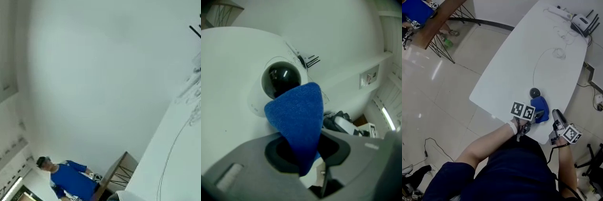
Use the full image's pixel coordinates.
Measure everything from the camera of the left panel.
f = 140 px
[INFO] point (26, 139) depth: 352 centimeters
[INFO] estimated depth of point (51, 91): 186 centimeters
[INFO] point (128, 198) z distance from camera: 18 centimeters
